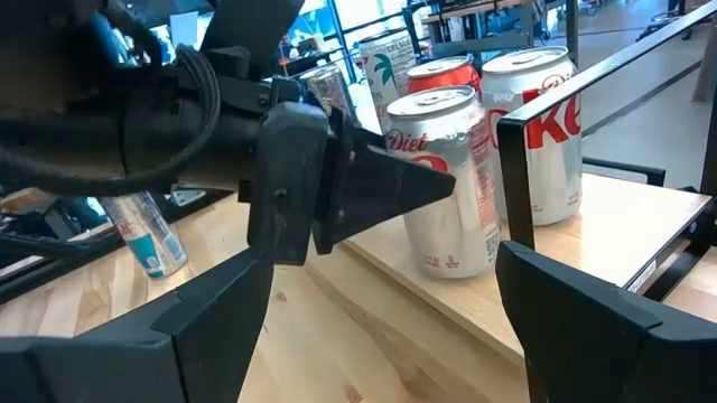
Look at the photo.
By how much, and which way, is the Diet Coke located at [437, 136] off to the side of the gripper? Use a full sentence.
I need to move sideways to line up with the Diet Coke located at [437, 136], and the move is 0.032 meters to the right.

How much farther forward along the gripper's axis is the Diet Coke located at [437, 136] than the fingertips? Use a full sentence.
Ignoring sideways offset, the Diet Coke located at [437, 136] is ahead of the fingertips along the tool axis by 0.104 meters.

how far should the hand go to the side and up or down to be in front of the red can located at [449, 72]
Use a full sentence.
To face the red can located at [449, 72] head-on, the hand should translate 0.064 meters to the right and 0.047 meters up.

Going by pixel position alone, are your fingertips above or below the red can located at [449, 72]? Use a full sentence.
The fingertips appear below the red can located at [449, 72] in the shot.

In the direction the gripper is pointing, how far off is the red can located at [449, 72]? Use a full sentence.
Depth-wise, along the approach, the red can located at [449, 72] lies in front of the fingers by 0.226 meters.

